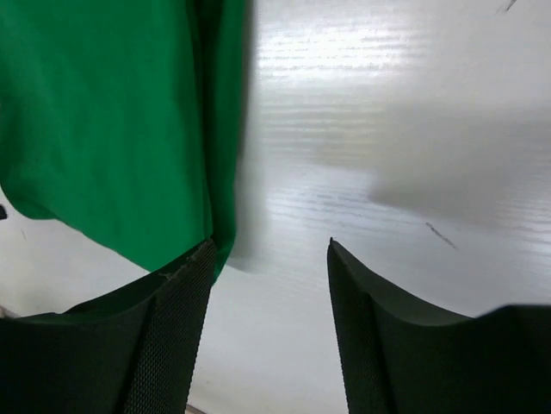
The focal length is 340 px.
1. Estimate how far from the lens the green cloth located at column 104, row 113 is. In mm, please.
202 mm
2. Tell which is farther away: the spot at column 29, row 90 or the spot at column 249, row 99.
The spot at column 29, row 90
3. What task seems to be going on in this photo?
A green cloth seems to be being folded or moved on a pale, shiny surface.
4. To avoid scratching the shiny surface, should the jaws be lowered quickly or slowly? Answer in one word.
Slowly
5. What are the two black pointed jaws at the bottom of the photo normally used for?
They are normally used for gripping and holding objects.
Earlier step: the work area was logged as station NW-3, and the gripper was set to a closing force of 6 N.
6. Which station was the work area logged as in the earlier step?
Station NW-3
